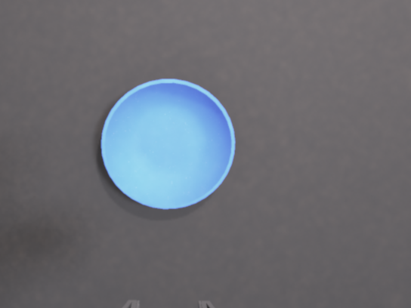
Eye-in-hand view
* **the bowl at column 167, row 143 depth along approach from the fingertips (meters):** 0.239
